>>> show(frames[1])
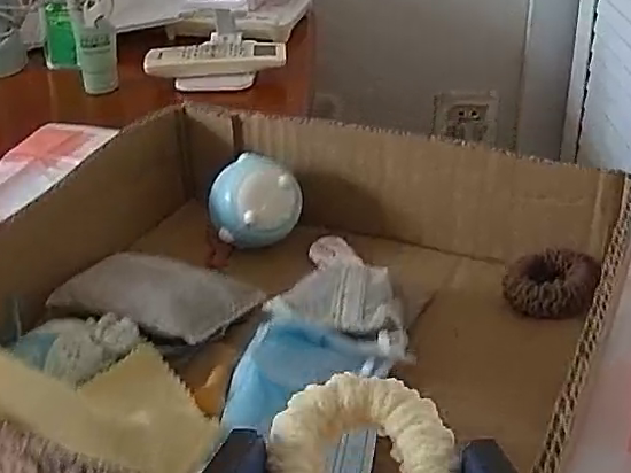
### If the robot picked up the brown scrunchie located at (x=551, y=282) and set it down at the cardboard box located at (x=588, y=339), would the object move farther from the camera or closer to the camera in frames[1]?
closer

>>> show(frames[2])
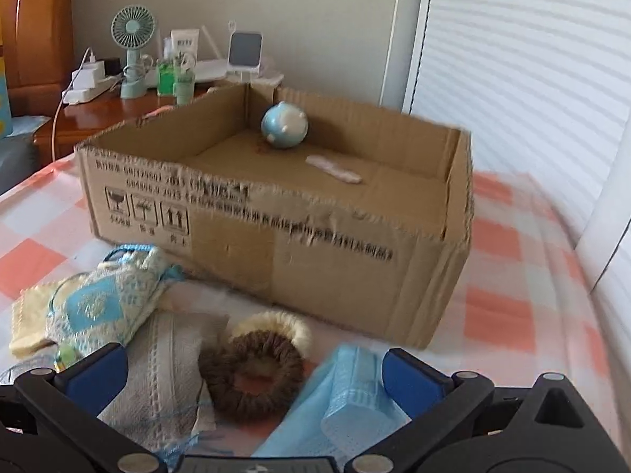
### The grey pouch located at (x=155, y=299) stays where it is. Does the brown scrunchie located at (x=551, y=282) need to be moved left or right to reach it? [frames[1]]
left

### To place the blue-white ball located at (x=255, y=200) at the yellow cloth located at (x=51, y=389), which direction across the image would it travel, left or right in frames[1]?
left

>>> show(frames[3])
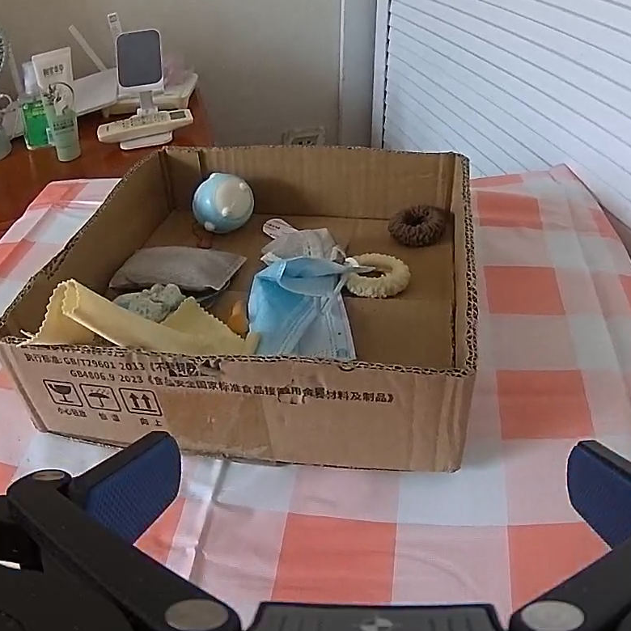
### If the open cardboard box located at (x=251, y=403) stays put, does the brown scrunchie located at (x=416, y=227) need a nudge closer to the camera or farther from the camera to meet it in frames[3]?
closer

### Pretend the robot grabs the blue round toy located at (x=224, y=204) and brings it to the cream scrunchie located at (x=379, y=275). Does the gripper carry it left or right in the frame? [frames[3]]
right

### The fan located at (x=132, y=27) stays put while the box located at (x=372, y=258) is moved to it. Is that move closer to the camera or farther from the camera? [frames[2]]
farther

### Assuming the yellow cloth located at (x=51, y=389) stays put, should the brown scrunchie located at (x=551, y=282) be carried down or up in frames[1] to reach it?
down

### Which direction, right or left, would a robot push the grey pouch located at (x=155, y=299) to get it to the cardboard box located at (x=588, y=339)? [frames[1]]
right

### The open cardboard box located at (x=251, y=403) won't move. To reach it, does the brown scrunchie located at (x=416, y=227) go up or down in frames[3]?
down

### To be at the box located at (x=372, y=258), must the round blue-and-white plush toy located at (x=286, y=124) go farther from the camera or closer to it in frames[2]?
closer

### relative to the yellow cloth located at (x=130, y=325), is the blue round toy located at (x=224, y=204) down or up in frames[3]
up

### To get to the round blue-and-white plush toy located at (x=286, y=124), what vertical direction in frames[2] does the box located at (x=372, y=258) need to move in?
up

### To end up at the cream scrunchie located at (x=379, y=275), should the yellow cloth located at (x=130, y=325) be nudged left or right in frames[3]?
right

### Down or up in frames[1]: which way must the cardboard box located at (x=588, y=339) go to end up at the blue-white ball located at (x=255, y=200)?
up

